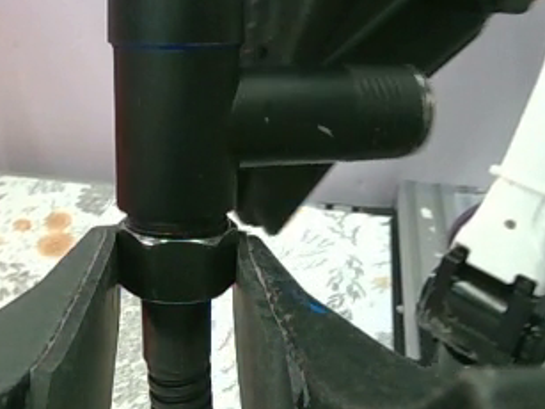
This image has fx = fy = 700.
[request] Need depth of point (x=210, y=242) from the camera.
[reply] 13.2 centimeters
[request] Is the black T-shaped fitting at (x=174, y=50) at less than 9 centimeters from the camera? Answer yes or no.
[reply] no
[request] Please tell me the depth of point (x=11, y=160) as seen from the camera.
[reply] 85.9 centimeters
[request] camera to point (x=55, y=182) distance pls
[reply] 80.7 centimeters
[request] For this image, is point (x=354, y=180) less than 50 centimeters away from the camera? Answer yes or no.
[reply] no
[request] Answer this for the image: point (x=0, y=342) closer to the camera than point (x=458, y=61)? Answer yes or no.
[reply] yes
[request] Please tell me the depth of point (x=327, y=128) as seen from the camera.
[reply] 13.9 centimeters
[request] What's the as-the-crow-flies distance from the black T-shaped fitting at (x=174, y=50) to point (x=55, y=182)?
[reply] 72.8 centimeters
